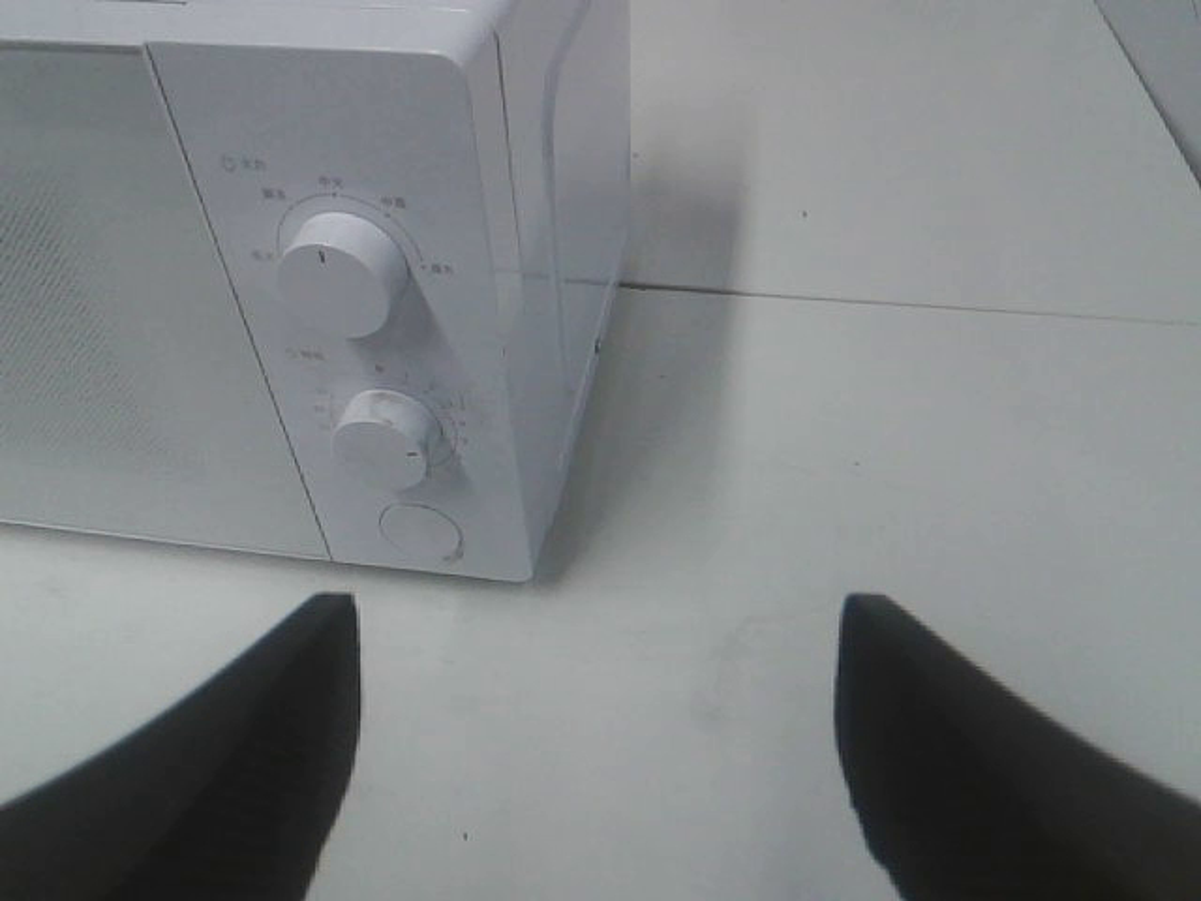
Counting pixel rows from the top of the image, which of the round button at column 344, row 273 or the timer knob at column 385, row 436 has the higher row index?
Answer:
the timer knob
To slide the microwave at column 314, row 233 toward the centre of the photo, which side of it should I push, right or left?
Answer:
left
